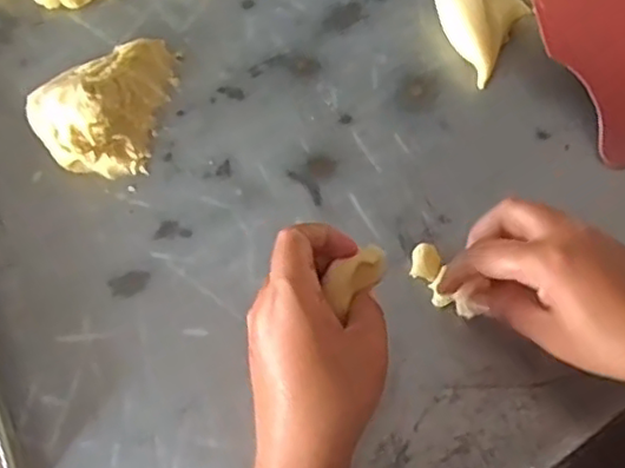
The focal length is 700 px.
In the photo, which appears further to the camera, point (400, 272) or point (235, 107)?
point (235, 107)

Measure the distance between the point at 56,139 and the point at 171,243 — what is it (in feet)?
0.36

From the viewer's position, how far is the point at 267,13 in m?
0.55

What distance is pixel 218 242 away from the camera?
18.46 inches

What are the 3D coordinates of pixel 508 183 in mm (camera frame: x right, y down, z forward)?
(134, -35, 475)

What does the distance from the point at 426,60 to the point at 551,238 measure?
209mm

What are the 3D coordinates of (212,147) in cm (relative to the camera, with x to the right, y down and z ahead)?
(-7.1, -6.2, 49.9)

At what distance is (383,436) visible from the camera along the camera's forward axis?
417 millimetres

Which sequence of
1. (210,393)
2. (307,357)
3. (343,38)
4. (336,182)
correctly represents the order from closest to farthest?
(307,357) → (210,393) → (336,182) → (343,38)

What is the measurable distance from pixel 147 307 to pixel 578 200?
0.972ft

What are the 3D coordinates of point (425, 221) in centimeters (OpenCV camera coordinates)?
(7.6, -0.9, 47.0)

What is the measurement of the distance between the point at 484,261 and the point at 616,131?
0.551ft

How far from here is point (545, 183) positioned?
475mm

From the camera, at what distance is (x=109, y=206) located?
485 millimetres

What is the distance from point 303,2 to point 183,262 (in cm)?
23.5

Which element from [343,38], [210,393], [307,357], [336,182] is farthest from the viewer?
[343,38]

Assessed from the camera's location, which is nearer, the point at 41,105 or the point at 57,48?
the point at 41,105

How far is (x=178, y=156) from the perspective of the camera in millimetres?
497

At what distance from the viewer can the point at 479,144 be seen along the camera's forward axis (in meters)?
0.49

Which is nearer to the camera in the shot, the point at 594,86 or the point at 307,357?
the point at 307,357

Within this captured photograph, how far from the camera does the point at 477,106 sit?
0.50 m

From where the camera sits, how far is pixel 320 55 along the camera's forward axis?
52.7 cm

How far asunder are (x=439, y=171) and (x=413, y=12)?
0.458ft
